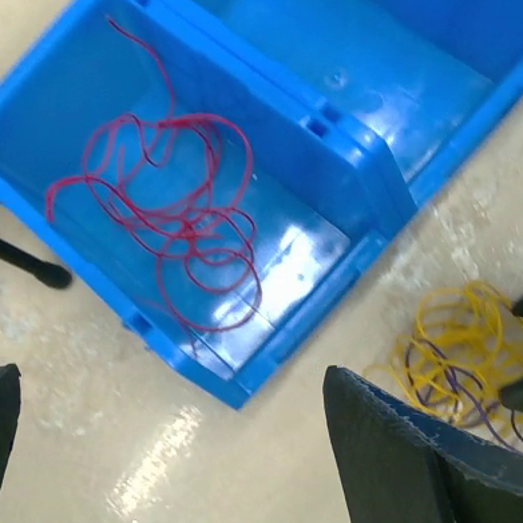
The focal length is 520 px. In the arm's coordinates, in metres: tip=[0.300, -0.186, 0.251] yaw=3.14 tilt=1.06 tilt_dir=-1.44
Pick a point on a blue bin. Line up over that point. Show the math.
Blue bin: pixel (298, 111)
Where the gripper would land: (247, 385)
Offset right in the picture ≈ 0.038 m
Offset up in the picture ≈ 0.144 m
Picture right, in the arm's axes = (cos(yaw), sin(yaw)) = (cos(3.14), sin(3.14)) = (-1.000, 0.002)
Picture up, in the arm's axes = (-sin(yaw), cos(yaw)) = (-0.002, -1.000)
Move = offset right * picture right + offset up * picture up = 0.038 * (-1.000, 0.002) + 0.144 * (-0.002, -1.000) = (-0.038, -0.144) m
Goal = tip + move = (0.300, -0.186) + (-0.038, -0.144) = (0.262, -0.330) m
Length of the move = sqrt((-0.038)^2 + (-0.144)^2) = 0.149 m
Lined up before the move (within 0.02 m)? 0.149 >= 0.02, so no
